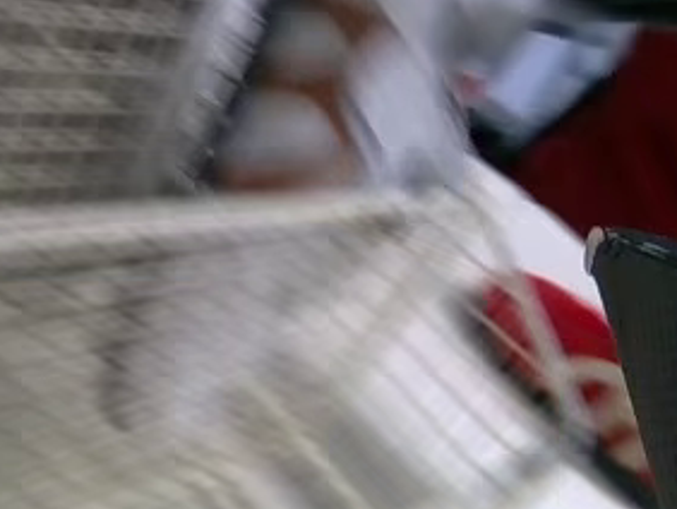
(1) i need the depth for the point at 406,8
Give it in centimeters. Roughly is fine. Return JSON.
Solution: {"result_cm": 25}
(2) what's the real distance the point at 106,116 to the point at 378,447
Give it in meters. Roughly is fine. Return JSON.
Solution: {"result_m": 0.20}
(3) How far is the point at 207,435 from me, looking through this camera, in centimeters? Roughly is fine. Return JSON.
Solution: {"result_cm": 35}
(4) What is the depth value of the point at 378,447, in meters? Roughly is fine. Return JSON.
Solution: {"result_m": 0.41}
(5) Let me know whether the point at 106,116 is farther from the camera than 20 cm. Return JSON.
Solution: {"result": true}
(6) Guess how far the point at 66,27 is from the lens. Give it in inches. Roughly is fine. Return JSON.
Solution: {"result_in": 9}
